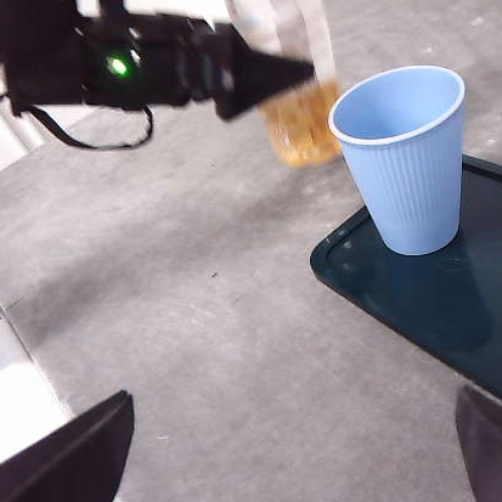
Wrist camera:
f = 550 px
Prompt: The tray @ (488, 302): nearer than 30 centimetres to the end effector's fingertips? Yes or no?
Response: Yes

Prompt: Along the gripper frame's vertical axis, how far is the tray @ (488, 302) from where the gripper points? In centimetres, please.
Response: down: 6.8

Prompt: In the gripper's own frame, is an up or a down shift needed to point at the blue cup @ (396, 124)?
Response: up

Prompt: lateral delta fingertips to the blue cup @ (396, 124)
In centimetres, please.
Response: right: 7.0

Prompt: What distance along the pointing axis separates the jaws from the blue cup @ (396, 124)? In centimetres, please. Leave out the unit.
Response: 28.4

